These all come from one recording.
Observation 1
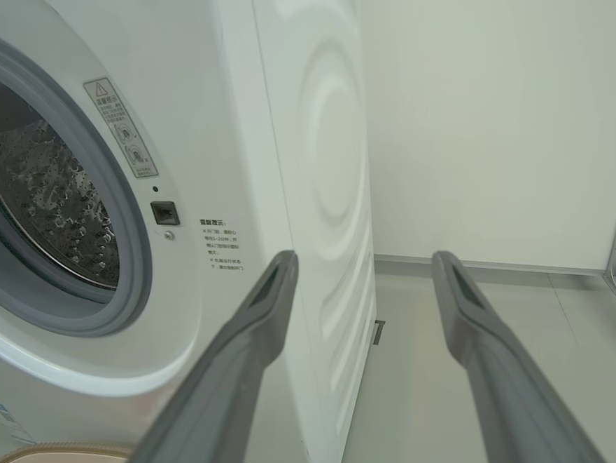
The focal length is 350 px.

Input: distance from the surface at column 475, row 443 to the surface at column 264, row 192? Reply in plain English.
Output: Roughly 22.2 inches.
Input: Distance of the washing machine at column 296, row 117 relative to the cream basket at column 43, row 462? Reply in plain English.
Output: The distance is about 23.2 inches.
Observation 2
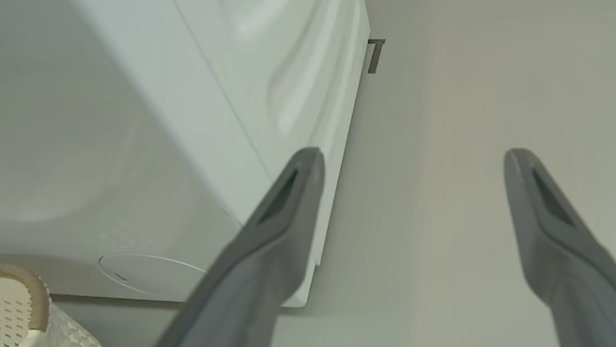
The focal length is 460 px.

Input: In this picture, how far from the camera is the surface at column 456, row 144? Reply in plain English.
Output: It's roughly 22.8 inches from the lens.
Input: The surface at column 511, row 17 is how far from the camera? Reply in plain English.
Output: The surface at column 511, row 17 sits about 28.0 inches away.
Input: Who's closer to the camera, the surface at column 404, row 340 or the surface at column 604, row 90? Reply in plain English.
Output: the surface at column 404, row 340
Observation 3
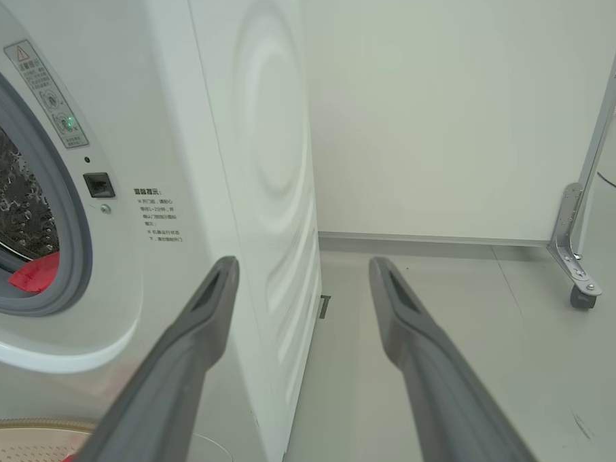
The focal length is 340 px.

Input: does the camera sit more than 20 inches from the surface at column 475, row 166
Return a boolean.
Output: True
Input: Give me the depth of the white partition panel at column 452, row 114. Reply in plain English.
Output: About 31.0 inches from the camera.
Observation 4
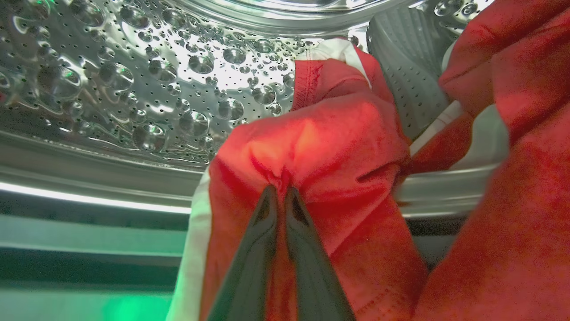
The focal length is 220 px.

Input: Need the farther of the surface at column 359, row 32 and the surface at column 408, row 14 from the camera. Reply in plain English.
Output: That would be the surface at column 359, row 32.
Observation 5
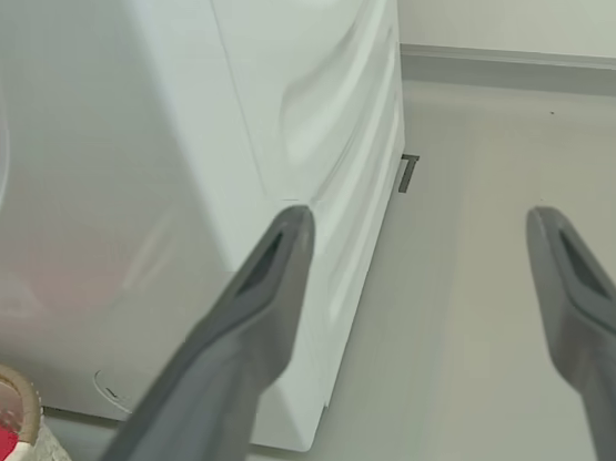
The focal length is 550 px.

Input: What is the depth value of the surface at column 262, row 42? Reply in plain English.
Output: Close to 12.5 inches.
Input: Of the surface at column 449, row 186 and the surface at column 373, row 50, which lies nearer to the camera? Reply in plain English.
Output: That would be the surface at column 373, row 50.
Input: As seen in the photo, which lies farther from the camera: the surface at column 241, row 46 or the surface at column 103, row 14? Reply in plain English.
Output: The farther one is the surface at column 241, row 46.
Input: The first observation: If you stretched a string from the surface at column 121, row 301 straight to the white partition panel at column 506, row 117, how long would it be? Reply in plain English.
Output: Best guess: 31.5 inches.
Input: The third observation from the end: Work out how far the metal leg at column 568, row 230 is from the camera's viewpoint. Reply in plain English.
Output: Estimated at 33.8 inches.
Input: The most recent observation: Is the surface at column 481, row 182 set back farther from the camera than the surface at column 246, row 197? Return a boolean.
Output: True
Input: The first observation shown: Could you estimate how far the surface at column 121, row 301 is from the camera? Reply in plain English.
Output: Looks like 15.2 inches.
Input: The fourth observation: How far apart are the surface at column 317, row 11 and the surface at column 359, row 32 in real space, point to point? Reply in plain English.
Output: Just about 2.5 inches.
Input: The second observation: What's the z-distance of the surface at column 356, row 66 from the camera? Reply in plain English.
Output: Depth: 26.7 inches.
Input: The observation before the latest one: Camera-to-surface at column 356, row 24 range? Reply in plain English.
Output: That's 10.8 inches.
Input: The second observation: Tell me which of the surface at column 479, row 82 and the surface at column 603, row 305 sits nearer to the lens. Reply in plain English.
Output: the surface at column 603, row 305
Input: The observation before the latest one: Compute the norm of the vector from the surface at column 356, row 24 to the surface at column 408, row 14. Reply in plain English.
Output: Just about 2.9 inches.
